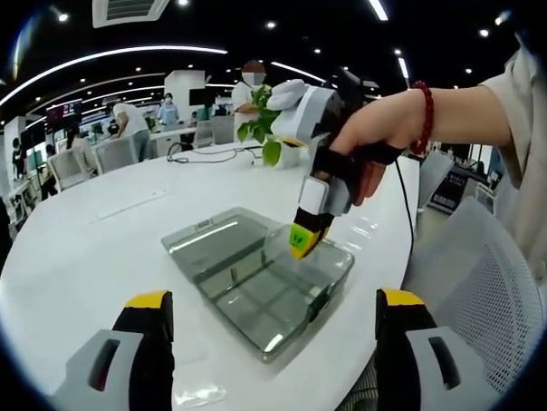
Operator: Please report the distance between the lens and pixel (282, 333). (in centimeters) Roughly is fine.
Robot: 17
Operator: For the log: distance between pixel (344, 75) and pixel (148, 120) (centimeters)? Roughly is fine.
Robot: 291
Operator: Is it the case that pixel (388, 217) lies farther from the camera than pixel (148, 120)? Reply YES or NO.
Robot: NO
